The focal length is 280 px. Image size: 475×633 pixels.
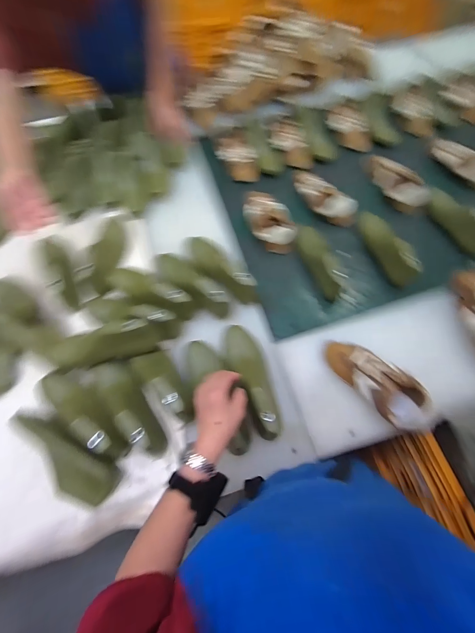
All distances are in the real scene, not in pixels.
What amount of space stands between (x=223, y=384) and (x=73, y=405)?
1.010 feet

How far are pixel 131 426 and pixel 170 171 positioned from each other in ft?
2.546

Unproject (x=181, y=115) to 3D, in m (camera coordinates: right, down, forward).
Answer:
(-0.192, -0.683, 0.964)

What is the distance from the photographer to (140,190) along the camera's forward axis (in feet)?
2.875

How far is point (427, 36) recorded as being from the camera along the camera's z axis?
3.728 feet

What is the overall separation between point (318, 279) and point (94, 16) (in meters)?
0.884

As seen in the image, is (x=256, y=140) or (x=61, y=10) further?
(x=256, y=140)

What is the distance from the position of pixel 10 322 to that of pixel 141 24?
872 millimetres

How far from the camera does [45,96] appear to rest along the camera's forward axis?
1.303 m

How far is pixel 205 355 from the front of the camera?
623 millimetres

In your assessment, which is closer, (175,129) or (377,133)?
(175,129)

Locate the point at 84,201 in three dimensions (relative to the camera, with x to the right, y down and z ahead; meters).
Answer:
(-0.479, -0.360, 0.889)

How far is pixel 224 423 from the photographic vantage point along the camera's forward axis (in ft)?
1.377

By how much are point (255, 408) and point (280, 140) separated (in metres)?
0.896

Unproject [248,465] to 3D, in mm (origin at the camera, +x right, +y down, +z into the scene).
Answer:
(21, 276, 524)

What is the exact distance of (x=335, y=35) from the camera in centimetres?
97.7

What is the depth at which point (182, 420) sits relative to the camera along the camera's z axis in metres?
0.573

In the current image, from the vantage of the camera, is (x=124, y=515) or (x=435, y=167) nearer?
(x=124, y=515)

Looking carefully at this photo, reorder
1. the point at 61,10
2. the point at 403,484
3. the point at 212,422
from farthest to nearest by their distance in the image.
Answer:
the point at 403,484
the point at 61,10
the point at 212,422

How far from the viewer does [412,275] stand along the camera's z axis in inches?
27.12

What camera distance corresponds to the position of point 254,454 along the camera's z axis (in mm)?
537

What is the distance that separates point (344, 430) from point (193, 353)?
0.348 meters

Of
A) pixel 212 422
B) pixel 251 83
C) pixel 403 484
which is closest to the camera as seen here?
pixel 212 422
